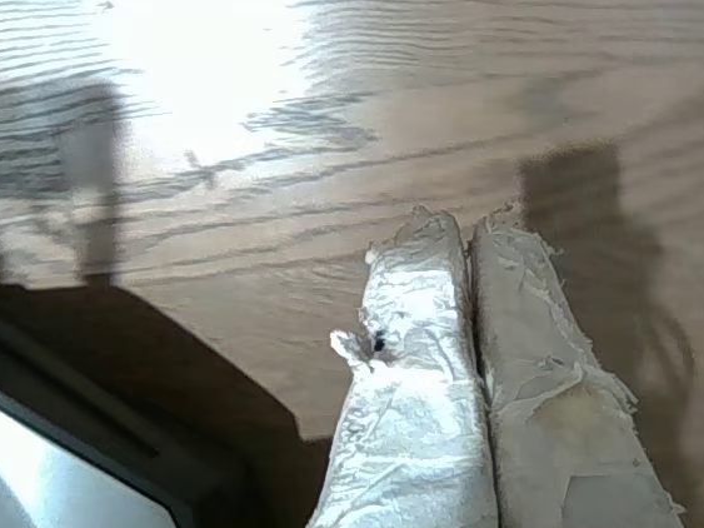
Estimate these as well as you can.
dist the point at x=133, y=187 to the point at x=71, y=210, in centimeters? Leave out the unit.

5.3

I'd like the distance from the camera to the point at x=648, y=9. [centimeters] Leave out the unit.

62.2

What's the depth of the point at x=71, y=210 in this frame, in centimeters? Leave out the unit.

65.4

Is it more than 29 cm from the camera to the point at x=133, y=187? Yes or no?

Yes.

